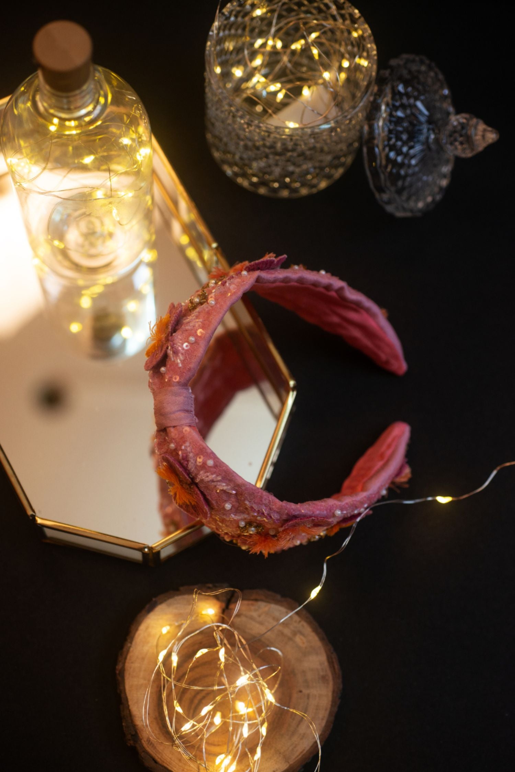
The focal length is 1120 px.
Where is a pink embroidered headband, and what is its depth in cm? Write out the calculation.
Pixel: (203, 464)
Edge pixels: (263, 552), (268, 255)
Size in pixels = √((268 - 263)² + (552 - 255)²) = 297 px
True size ≈ 15.2 cm
Distance from the camera = focal length · true size / size in pixels = 1120 · 15.2 / 297 = 57.3 cm
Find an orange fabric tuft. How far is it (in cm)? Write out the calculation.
Pixel: (178, 488)
Edge pixels: (160, 466), (193, 509)
Size in pixels = √((193 - 160)² + (509 - 466)²) = 54 px
True size ≈ 2.7 cm
Distance from the camera = focal length · true size / size in pixels = 1120 · 2.7 / 54 = 56.0 cm
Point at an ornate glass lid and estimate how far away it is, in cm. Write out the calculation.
Pixel: (415, 136)
Edge pixels: (409, 216), (420, 56)
Size in pixels = √((420 - 409)² + (216 - 56)²) = 160 px
True size ≈ 9.9 cm
Distance from the camera = focal length · true size / size in pixels = 1120 · 9.9 / 160 = 69.3 cm
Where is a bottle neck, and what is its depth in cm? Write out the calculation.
Pixel: (68, 100)
Edge pixels: (38, 100), (98, 98)
Size in pixels = √((98 - 38)² + (100 - 98)²) = 60 px
True size ≈ 3.0 cm
Distance from the camera = focal length · true size / size in pixels = 1120 · 3.0 / 60 = 56.0 cm
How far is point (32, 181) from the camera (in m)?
0.615
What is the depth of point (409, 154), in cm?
68.5
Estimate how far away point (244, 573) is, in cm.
63.7
